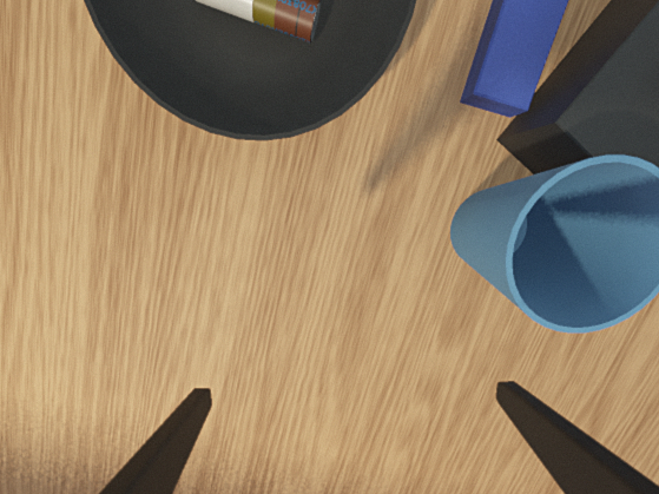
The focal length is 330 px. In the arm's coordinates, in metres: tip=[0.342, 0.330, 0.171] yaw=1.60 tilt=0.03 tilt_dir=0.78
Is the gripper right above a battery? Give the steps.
Battery: pixel (275, 13)
Spot straight below the gripper: (333, 290)
Error right in the image ≈ -0.032 m
Error up in the image ≈ 0.171 m
Image right, in the arm's axes = (cos(yaw), sin(yaw)) = (cos(1.60), sin(1.60)) = (-0.029, 1.000)
Image up, in the arm's axes = (-sin(yaw), cos(yaw)) = (-1.000, -0.029)
Move = error right × image right + error up × image up = -0.032 × (-0.029, 1.000) + 0.171 × (-1.000, -0.029) = (-0.170, -0.037) m
New position = tip + move = (0.342, 0.330) + (-0.170, -0.037) = (0.172, 0.293) m
Distance to move = √((-0.170)² + (-0.037)²) = 0.174 m
Lined up (within 0.02 m)? 0.174 ≥ 0.02, so no
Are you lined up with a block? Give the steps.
Block: pixel (512, 54)
Spot straight below the gripper: (333, 290)
Error right in the image ≈ 0.107 m
Error up in the image ≈ 0.149 m
Image right, in the arm's axes = (cos(yaw), sin(yaw)) = (cos(1.60), sin(1.60)) = (-0.029, 1.000)
Image up, in the arm's axes = (-sin(yaw), cos(yaw)) = (-1.000, -0.029)
Move = error right × image right + error up × image up = 0.107 × (-0.029, 1.000) + 0.149 × (-1.000, -0.029) = (-0.152, 0.103) m
New position = tip + move = (0.342, 0.330) + (-0.152, 0.103) = (0.190, 0.433) m
Distance to move = √((-0.152)² + 0.103²) = 0.184 m
Lined up (within 0.02 m)? 0.184 ≥ 0.02, so no
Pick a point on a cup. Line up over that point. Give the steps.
Cup: pixel (575, 241)
Spot straight below the gripper: (333, 290)
Error right in the image ≈ 0.147 m
Error up in the image ≈ 0.040 m
Image right, in the arm's axes = (cos(yaw), sin(yaw)) = (cos(1.60), sin(1.60)) = (-0.029, 1.000)
Image up, in the arm's axes = (-sin(yaw), cos(yaw)) = (-1.000, -0.029)
Move = error right × image right + error up × image up = 0.147 × (-0.029, 1.000) + 0.040 × (-1.000, -0.029) = (-0.044, 0.146) m
New position = tip + move = (0.342, 0.330) + (-0.044, 0.146) = (0.298, 0.476) m
Distance to move = √((-0.044)² + 0.146²) = 0.152 m
Lined up already (within 0.02 m)? 0.152 ≥ 0.02, so no
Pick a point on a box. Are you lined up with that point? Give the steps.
Box: pixel (625, 98)
Spot straight below the gripper: (333, 290)
Error right in the image ≈ 0.148 m
Error up in the image ≈ 0.116 m
Image right, in the arm's axes = (cos(yaw), sin(yaw)) = (cos(1.60), sin(1.60)) = (-0.029, 1.000)
Image up, in the arm's axes = (-sin(yaw), cos(yaw)) = (-1.000, -0.029)
Move = error right × image right + error up × image up = 0.148 × (-0.029, 1.000) + 0.116 × (-1.000, -0.029) = (-0.120, 0.145) m
New position = tip + move = (0.342, 0.330) + (-0.120, 0.145) = (0.222, 0.475) m
Distance to move = √((-0.120)² + 0.145²) = 0.188 m
Lined up (within 0.02 m)? 0.188 ≥ 0.02, so no
